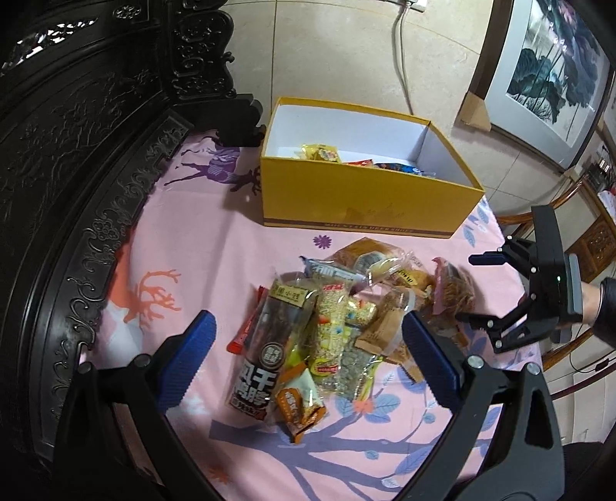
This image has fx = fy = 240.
Measured point to point, the long dark packet near (270, 347) and the open yellow box near (366, 200) are 21 cm apart.
Seen from the camera, the pink patterned tablecloth near (185, 251) lies at a depth of 31 cm.
The distance from the camera to the open yellow box near (366, 200) is 30 cm.
